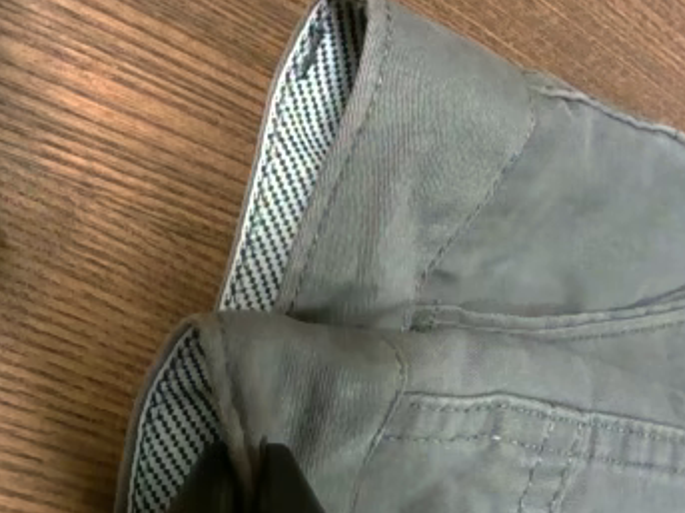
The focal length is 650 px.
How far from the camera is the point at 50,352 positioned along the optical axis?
0.106 metres

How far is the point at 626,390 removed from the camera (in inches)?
7.16

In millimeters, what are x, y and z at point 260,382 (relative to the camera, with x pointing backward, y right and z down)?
(-119, -15, 23)

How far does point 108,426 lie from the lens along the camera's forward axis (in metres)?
0.113

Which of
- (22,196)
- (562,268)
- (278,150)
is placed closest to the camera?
(22,196)

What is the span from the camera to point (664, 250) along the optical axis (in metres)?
0.187

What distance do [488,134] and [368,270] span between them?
41 millimetres

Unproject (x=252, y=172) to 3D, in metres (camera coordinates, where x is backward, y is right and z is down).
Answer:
(-0.124, -0.018, -0.016)

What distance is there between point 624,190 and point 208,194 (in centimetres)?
11.0

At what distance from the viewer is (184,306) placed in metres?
0.120

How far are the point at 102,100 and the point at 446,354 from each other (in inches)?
3.50

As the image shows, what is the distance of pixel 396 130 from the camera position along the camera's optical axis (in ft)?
0.439

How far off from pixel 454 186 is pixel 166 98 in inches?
2.53

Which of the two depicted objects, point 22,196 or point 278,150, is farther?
point 278,150

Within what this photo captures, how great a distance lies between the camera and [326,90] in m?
0.129

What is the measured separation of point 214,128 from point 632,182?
0.367ft

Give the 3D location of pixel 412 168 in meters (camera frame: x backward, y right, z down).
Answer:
(-0.137, 0.014, -0.018)

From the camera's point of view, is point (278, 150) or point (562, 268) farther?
point (562, 268)

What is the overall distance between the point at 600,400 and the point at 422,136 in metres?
0.087

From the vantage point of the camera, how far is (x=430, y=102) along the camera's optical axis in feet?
0.451

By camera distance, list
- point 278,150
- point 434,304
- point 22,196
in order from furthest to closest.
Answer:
point 434,304 → point 278,150 → point 22,196

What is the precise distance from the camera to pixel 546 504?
16.7cm

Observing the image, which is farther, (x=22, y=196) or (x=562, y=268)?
(x=562, y=268)
